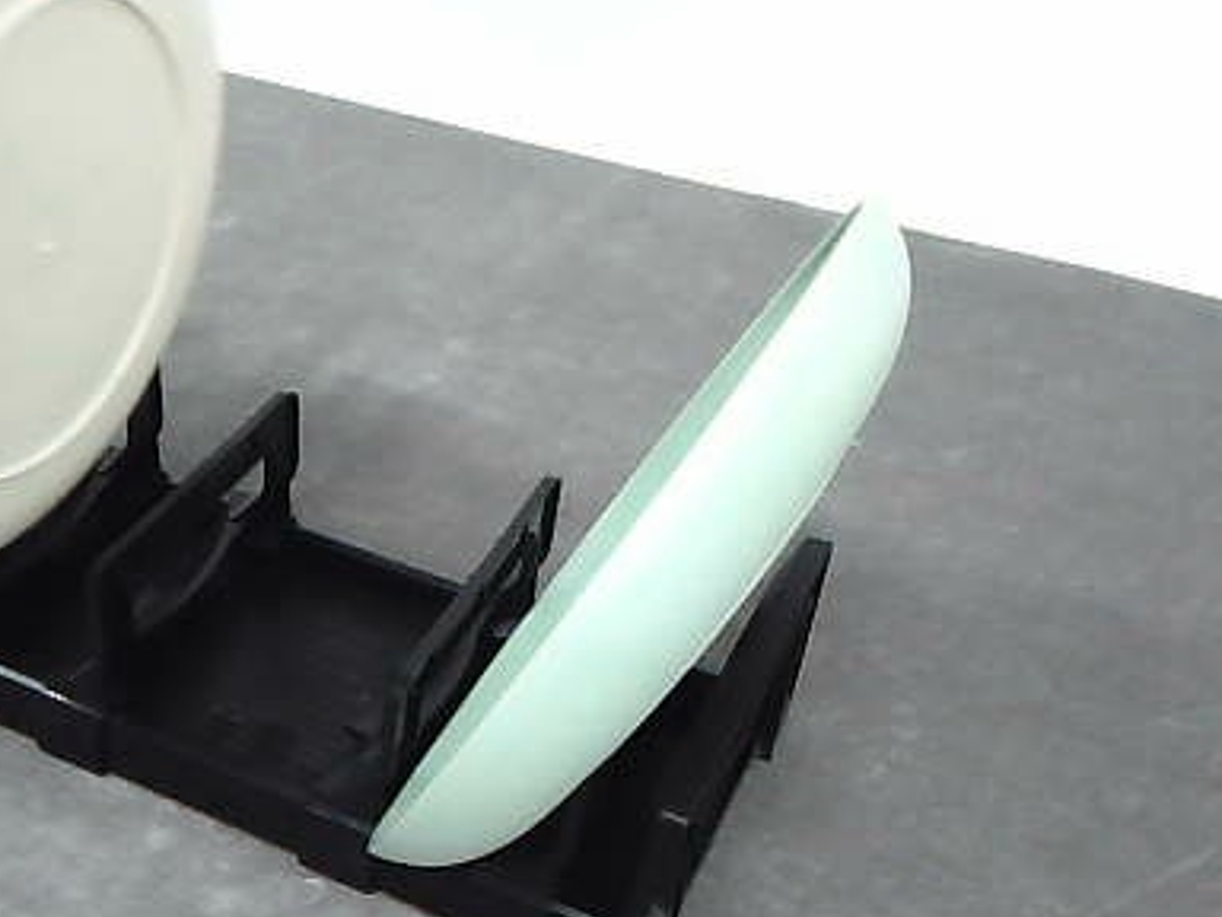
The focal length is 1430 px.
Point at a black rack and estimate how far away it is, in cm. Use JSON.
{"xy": [195, 647], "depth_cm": 46.4}
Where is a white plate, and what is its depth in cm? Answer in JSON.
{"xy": [717, 498], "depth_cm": 26.8}
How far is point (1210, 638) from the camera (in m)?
0.488
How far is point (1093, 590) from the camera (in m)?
0.505
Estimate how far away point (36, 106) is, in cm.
30.8
